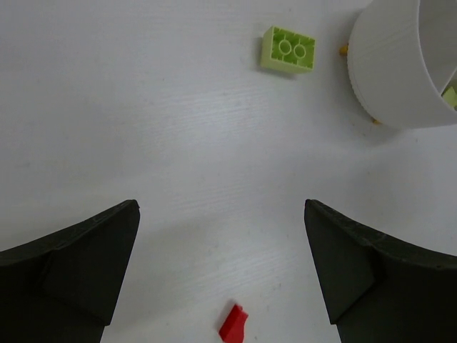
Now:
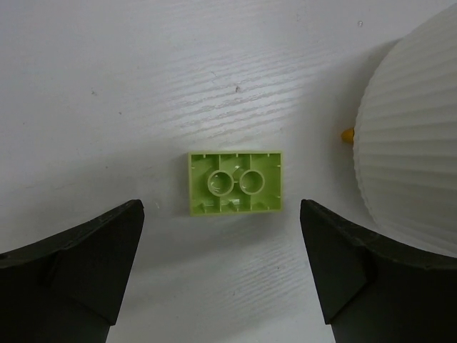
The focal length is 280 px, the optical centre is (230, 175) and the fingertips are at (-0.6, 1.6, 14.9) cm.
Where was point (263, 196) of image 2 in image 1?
[304, 61]
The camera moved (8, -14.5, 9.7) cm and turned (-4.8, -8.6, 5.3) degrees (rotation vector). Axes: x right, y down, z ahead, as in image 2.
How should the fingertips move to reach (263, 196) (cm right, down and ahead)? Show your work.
Match in image 1: (304, 61)
Lens distortion: small
With the camera's turn undone = (304, 61) rotated by (4.8, 8.6, -5.3) degrees = (342, 17)
Disparity in y = 17 - 196 = -179 px
Pixels from centre = 17 - 175 = -158 px
Depth = (focal length × move down - pixels from centre × move ahead) / disparity = (280 × (-14.5) - (-158) × 9.7) / (-179) = (-4060 - (-1532.6)) / (-179) = -2527.4 / (-179) = 14.1 cm
Right of the camera = (x - centre x) × depth / focal length = (263 - 230) × 14.1 / 280 = 1.7 cm
Down from the camera = (y - centre y) × depth / focal length = (196 - 175) × 14.1 / 280 = 1.1 cm
From the fingertips = (right, down, depth) - fingertips = (1.7, 1.1, 14.1) - (-0.6, 1.6, 14.9) = (2.3, -0.5, -0.8) cm
Would the fingertips close on that exact spot? maybe
